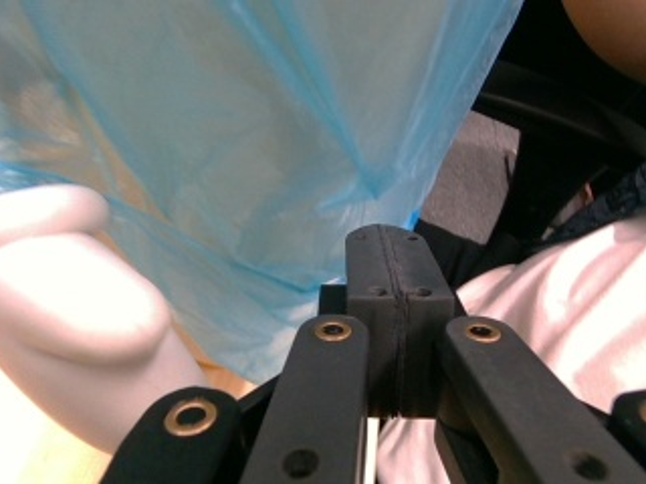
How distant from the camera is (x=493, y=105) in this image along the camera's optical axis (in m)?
0.426

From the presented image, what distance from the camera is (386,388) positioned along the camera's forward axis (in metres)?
0.089

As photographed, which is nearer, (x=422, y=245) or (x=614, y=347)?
(x=422, y=245)

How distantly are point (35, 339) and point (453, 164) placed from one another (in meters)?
1.449

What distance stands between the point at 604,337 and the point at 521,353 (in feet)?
0.797

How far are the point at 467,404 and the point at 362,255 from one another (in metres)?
0.062

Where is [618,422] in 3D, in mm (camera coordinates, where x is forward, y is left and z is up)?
(57, -40, -25)

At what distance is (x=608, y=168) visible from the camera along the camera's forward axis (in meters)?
0.462

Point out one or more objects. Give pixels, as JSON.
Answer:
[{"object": "blue plastic bag", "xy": [251, 130]}]

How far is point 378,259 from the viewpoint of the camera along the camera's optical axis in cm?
11.9

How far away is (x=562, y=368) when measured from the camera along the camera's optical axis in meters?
0.270

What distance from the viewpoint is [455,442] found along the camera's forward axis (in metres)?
0.078

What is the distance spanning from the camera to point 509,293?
0.342 m

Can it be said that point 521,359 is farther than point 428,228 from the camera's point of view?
No

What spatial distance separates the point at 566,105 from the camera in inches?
17.36

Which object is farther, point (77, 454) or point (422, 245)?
point (77, 454)

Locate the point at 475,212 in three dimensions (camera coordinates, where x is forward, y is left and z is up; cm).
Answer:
(132.3, -46.9, 9.0)

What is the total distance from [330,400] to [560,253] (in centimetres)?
32.7
